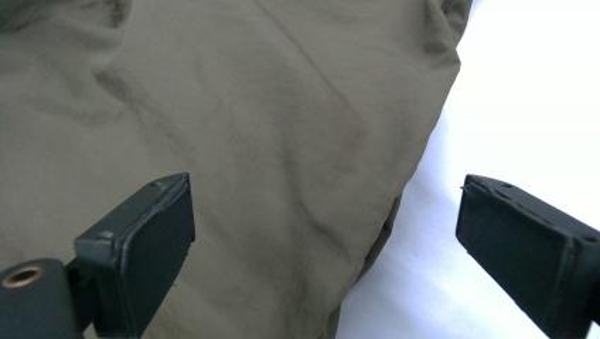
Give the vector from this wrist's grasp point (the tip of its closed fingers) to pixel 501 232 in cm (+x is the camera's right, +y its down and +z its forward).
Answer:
(4.4, 0.8, -3.2)

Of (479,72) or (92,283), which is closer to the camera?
(92,283)

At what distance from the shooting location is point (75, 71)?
0.759ft

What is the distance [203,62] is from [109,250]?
7.17 inches

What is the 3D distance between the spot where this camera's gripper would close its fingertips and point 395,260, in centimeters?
7.8

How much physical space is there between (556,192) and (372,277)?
0.358ft

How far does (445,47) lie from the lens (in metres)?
0.193

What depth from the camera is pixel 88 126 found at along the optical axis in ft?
0.705

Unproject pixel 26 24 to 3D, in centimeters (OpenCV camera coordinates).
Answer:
(-21.9, -11.7, 24.6)

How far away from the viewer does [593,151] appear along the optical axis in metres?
0.166

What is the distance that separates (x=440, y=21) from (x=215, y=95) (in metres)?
0.155

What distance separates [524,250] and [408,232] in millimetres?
96

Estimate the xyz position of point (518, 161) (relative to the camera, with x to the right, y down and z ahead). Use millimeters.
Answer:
(124, -5, 171)

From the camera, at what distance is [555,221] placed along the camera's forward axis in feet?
0.224

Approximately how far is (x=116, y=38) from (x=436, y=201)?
25.2cm

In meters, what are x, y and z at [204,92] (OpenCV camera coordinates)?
(-0.063, -0.053, 0.207)

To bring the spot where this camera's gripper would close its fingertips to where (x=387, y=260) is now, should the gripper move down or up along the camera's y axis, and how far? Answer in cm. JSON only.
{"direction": "down", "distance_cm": 4.0}

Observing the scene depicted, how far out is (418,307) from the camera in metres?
0.155

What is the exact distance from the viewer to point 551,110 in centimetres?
17.8

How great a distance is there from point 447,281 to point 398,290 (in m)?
0.026

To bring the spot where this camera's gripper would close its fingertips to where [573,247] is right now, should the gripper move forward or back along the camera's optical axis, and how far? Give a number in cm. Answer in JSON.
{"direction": "back", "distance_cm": 5.0}

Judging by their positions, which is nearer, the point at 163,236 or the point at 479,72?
the point at 163,236

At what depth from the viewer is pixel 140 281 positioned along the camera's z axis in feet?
0.217

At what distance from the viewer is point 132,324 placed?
0.208ft

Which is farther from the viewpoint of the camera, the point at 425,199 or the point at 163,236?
the point at 425,199
